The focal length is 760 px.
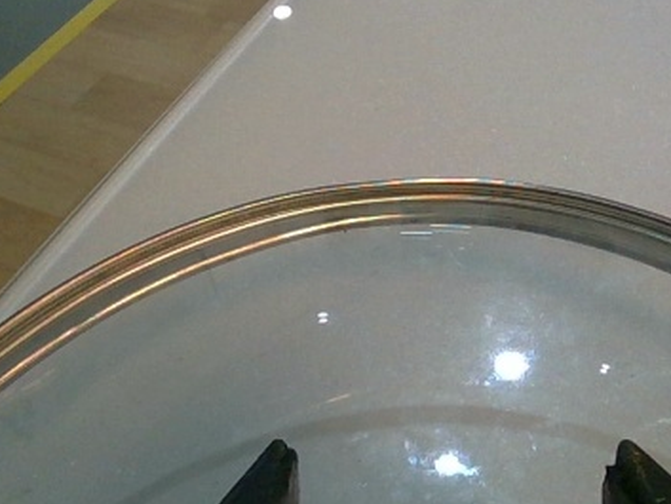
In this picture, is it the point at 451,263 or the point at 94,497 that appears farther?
the point at 451,263

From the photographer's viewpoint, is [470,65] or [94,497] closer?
[94,497]

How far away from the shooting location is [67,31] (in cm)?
172.3

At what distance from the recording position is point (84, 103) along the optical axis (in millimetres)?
1533

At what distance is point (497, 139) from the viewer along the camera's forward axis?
0.839 ft

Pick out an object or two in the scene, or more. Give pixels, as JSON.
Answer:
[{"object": "glass lid", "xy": [402, 276]}]

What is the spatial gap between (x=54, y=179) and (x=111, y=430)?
1.312m

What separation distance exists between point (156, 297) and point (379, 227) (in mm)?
55

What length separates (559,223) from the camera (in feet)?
0.549

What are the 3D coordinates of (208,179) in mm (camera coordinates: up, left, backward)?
(23, 42, -255)

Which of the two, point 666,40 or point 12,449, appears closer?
point 12,449

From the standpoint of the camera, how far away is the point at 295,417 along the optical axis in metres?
0.171

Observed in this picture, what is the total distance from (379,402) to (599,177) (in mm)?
115

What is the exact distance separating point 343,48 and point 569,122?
0.305ft

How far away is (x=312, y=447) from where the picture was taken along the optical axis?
168 mm

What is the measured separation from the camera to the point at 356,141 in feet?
0.857

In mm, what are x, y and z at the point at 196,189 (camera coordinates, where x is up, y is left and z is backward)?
(20, 45, -253)

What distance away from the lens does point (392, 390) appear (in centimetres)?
17.3
